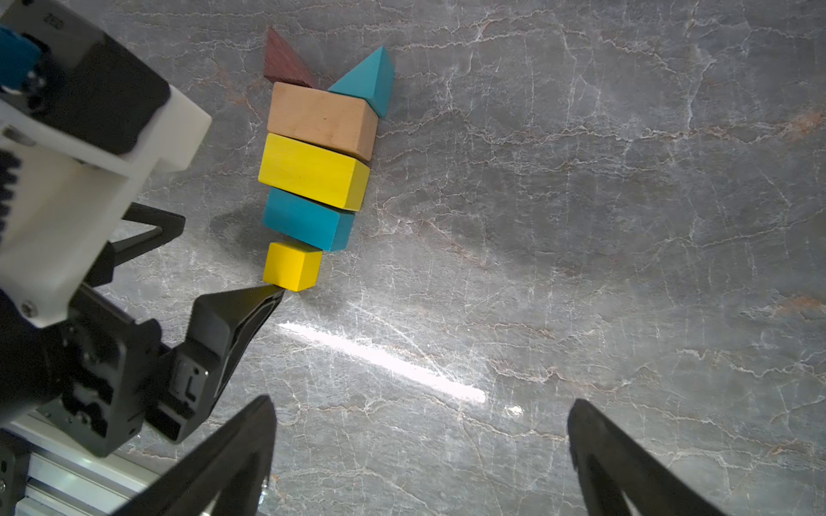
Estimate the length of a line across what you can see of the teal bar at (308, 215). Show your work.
Physical size ≈ 2.5 cm
Endpoints: (301, 241), (313, 201)
Apparent size = sqrt((313 - 301)^2 + (241 - 201)^2) = 42 px
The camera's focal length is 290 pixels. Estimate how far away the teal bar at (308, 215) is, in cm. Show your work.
Depth = focal length * physical size / apparent size = 290 * 2.5 / 42 = 17.3 cm
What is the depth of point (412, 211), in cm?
20.3
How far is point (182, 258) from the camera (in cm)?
23.0
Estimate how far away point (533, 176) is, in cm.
19.1
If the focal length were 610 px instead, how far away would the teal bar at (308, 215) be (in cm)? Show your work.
Depth = focal length * physical size / apparent size = 610 * 2.5 / 42 = 36.3 cm
